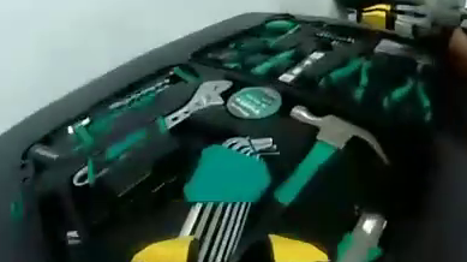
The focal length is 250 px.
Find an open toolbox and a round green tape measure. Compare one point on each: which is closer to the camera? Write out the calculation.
Open toolbox: pixel (126, 179), depth ≈ 19.2 cm
Round green tape measure: pixel (255, 102), depth ≈ 24.9 cm
Depths: 19.2 < 24.9
Closer to the camera: open toolbox
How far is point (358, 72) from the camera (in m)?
0.286
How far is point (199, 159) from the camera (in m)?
0.201
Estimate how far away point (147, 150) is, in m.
0.219
